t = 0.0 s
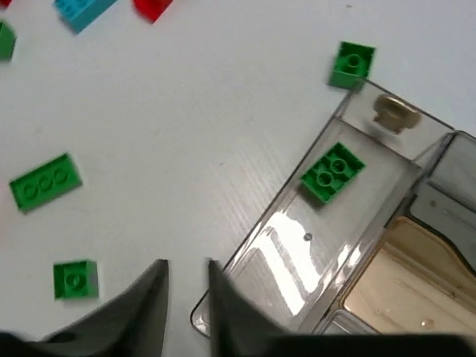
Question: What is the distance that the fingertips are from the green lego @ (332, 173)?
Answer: My estimate: 21.4 cm.

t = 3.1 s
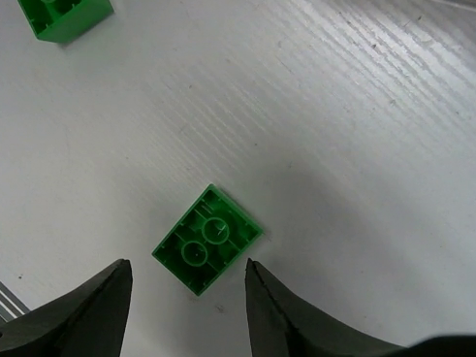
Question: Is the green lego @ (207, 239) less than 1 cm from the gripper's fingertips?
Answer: No.

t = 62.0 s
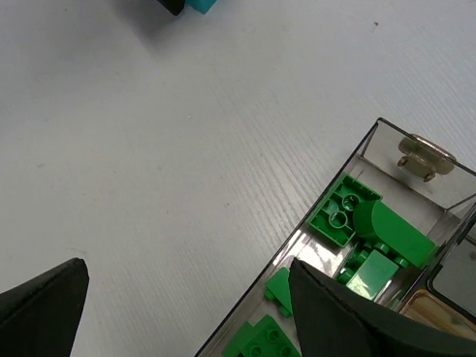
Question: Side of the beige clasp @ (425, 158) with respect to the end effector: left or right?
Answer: Right, no doubt.

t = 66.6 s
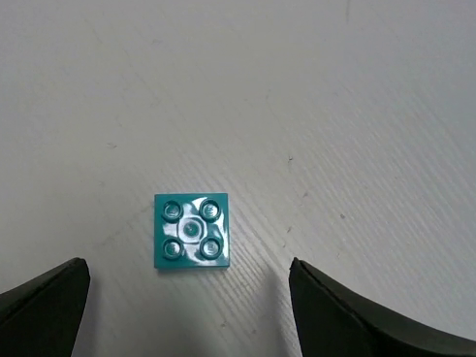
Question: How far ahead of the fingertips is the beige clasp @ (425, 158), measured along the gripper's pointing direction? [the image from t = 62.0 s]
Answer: About 11.6 cm, forward only.

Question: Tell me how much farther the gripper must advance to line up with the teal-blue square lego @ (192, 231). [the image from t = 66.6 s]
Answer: About 1.6 cm.

